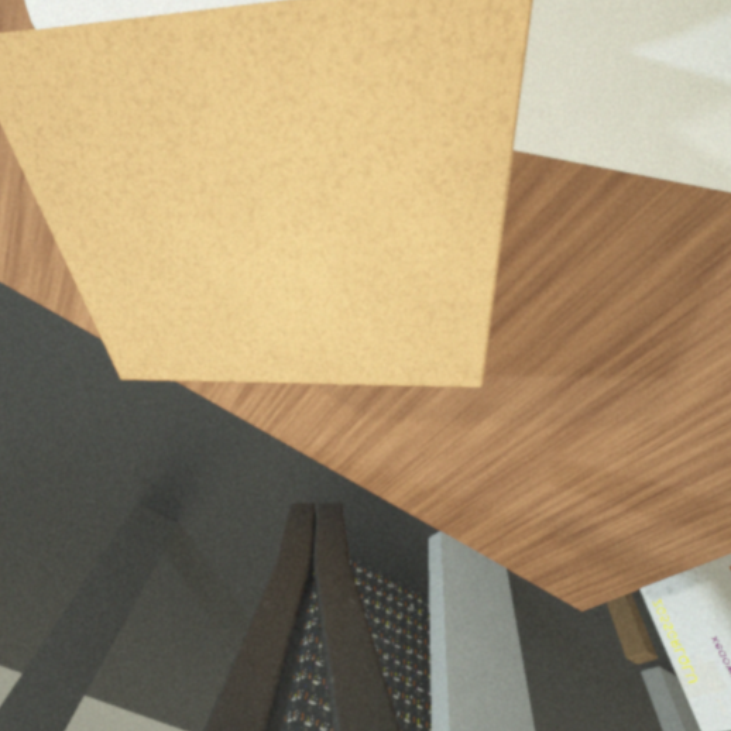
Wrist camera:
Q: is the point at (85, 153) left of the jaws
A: Yes.
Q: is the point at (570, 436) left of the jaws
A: No.
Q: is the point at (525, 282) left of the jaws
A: No.
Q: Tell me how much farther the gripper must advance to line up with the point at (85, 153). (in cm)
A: Around 1.2 cm.
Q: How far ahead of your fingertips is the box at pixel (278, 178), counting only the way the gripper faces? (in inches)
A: Around 0.2 in.
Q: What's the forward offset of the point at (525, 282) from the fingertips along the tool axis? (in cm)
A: Around 5.3 cm.
